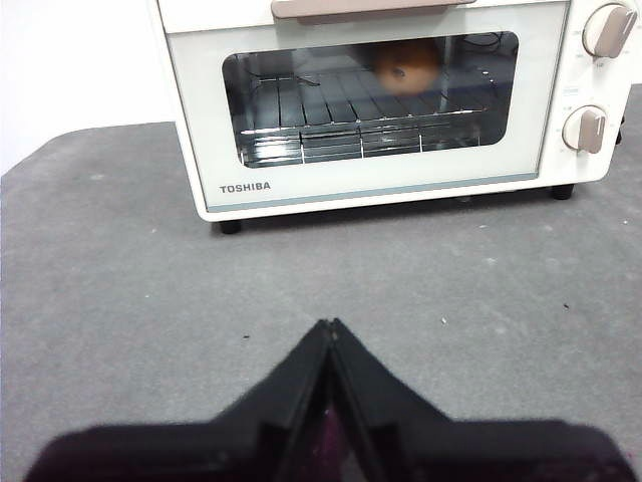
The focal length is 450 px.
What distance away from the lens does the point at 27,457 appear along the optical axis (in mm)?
243

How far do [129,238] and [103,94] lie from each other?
403 millimetres

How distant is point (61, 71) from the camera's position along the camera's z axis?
2.291 ft

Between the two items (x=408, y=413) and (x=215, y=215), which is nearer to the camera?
(x=408, y=413)

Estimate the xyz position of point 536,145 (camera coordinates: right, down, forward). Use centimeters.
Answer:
(17.8, -8.3, 39.2)

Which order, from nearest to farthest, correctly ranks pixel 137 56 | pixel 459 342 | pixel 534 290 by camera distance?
pixel 459 342
pixel 534 290
pixel 137 56

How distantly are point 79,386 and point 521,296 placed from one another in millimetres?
298

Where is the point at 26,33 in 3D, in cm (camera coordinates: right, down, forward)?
(-44.4, -30.6, 66.8)

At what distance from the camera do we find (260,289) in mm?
351

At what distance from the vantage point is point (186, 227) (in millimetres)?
443

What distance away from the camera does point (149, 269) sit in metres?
0.386

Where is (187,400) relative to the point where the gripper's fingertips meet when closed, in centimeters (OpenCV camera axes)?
(-8.4, 6.3, 14.5)

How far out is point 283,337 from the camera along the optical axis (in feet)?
1.004

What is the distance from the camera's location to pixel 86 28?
674mm

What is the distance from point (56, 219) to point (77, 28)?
0.362m

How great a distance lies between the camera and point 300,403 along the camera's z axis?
0.084m

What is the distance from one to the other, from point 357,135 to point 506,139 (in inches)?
5.00

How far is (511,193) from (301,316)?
263 mm

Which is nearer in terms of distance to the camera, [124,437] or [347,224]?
[124,437]

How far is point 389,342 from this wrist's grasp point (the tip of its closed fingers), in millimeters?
181

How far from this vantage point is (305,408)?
8.6 cm

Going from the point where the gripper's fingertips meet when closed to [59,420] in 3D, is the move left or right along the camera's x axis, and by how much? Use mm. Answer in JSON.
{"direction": "left", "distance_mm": 155}

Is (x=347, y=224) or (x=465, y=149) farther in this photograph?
(x=347, y=224)

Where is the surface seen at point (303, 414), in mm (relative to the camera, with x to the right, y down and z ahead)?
(-5, 32, 84)

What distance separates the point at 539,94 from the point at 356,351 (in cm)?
34.0

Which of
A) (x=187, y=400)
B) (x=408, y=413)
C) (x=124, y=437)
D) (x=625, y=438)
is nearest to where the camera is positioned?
(x=124, y=437)

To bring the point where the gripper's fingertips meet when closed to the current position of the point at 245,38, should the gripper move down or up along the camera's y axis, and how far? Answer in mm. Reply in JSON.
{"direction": "up", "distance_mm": 175}
